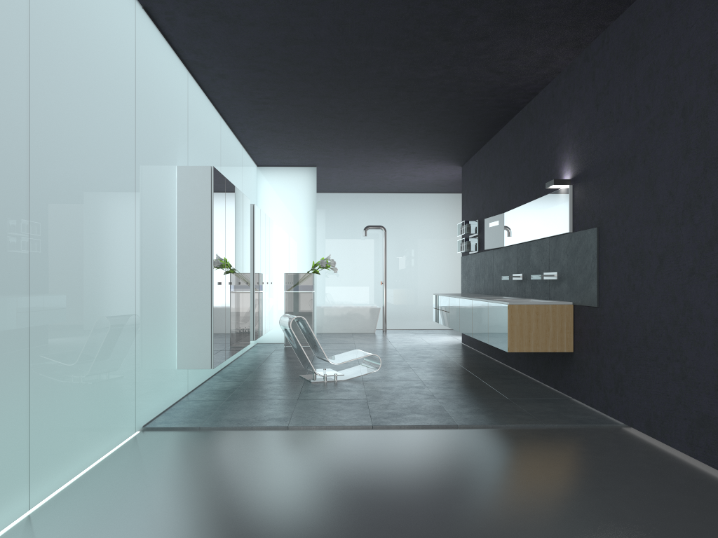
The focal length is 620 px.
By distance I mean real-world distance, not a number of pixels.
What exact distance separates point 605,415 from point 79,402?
4.72 meters

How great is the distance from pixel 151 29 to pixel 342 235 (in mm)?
11422

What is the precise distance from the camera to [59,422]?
3.94 metres

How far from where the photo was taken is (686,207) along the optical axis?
4.67 metres

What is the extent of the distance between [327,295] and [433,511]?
13614 mm

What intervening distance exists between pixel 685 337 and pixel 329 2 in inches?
160

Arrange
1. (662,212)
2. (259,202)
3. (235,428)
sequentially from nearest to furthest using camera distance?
(662,212) → (235,428) → (259,202)

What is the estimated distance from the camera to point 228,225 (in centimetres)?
765

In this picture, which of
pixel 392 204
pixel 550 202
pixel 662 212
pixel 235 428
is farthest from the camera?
pixel 392 204

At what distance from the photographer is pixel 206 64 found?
7062 millimetres

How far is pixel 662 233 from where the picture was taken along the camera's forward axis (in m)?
5.02

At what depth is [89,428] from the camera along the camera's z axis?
441cm

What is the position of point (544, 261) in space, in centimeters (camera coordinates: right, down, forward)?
(235, -26, 787)

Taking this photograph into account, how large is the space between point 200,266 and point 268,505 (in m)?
3.62

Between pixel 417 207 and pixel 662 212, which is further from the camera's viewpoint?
pixel 417 207

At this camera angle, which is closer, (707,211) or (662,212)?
(707,211)

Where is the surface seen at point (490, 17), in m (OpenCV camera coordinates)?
(1.23, -2.48, 5.83)

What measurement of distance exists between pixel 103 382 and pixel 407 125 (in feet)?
21.7

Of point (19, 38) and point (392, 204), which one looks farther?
point (392, 204)

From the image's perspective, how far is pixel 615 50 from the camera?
19.3ft

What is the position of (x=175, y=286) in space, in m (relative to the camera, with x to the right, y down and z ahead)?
(-1.98, 0.05, 6.72)

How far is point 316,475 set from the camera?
4.26 meters

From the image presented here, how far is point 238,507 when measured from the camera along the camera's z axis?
365 cm
